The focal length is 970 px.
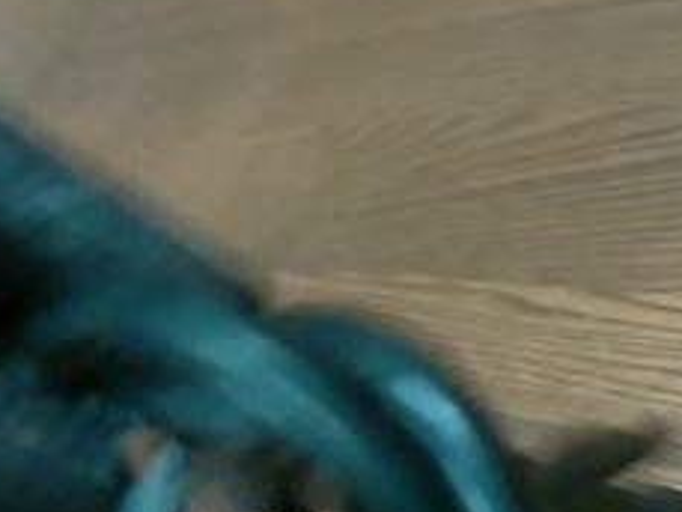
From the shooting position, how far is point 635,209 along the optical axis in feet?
1.582

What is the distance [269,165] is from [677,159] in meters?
0.328

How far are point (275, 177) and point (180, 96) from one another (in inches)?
8.10

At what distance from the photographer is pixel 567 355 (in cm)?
45.8

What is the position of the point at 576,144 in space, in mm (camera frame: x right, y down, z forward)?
(134, -63, 537)

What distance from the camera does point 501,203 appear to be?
0.548 m

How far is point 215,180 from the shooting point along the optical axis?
2.488ft

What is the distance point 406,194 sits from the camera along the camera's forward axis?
1.985 ft

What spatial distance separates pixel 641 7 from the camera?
570 millimetres

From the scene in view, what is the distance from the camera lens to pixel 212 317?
0.091 m

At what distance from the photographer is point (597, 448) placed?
418 millimetres

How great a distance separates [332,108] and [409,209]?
0.495 feet

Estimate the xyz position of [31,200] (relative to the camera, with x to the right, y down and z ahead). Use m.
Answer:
(-0.026, -0.005, 0.091)

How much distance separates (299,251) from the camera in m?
0.641

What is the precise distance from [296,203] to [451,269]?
0.166 metres

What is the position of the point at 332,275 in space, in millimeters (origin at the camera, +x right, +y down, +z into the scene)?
(-3, 12, 607)

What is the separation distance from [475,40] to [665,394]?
0.324 metres
